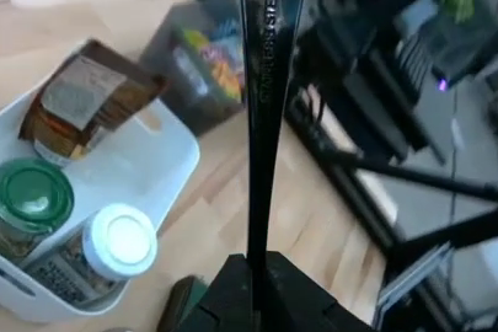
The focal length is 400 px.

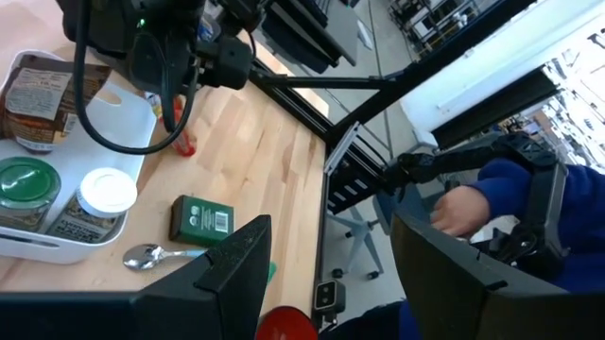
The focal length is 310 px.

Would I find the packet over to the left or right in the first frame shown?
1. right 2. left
2.
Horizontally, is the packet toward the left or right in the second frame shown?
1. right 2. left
2.
